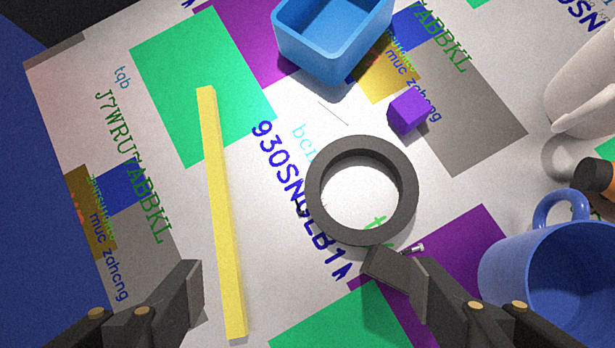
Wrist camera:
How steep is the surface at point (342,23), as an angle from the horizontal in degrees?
~0°.

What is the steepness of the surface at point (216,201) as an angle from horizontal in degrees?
~0°.

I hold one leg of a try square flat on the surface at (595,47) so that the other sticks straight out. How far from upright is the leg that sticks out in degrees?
~89°.

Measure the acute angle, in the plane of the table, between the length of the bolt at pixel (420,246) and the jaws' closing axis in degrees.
~17°.

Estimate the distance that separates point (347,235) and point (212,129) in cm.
~17.3 cm.

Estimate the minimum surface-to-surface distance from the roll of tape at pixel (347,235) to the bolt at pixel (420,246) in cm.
~1.4 cm.

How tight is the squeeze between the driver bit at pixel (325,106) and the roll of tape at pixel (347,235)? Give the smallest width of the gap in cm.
~1.9 cm.

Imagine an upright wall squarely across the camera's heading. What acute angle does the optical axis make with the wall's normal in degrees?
~75°.

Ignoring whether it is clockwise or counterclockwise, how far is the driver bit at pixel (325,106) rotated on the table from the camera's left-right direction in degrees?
~42°.

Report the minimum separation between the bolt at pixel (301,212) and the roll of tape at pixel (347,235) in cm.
~0.4 cm.

